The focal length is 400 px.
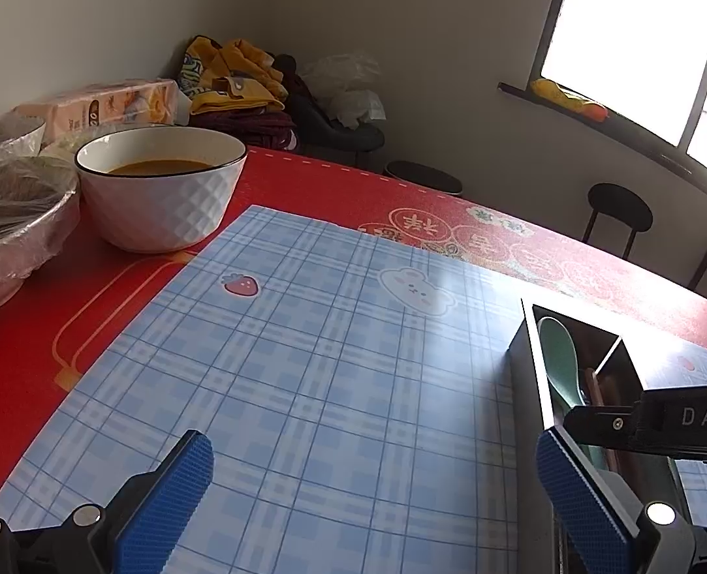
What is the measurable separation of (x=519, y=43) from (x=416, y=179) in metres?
0.552

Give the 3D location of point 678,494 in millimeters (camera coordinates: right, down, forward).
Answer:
(168, 104, 136)

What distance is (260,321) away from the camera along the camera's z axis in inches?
9.89

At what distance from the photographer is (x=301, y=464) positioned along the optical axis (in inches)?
6.80

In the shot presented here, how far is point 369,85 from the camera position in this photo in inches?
38.19

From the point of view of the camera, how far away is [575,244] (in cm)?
52.9

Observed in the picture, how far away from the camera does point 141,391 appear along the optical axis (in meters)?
0.185

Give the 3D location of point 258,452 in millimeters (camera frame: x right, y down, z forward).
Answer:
(-45, 76, 173)

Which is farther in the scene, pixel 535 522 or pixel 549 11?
pixel 549 11

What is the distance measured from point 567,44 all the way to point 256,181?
1.228 meters

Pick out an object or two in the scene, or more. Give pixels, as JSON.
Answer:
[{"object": "overexposed window", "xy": [681, 31]}]

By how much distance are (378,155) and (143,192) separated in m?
1.051

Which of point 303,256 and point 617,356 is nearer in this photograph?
point 617,356

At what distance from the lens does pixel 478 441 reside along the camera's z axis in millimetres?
203

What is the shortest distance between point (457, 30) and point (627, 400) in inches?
45.18

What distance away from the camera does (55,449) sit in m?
0.141

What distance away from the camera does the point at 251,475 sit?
16.2cm

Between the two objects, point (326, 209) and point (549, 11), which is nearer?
point (326, 209)
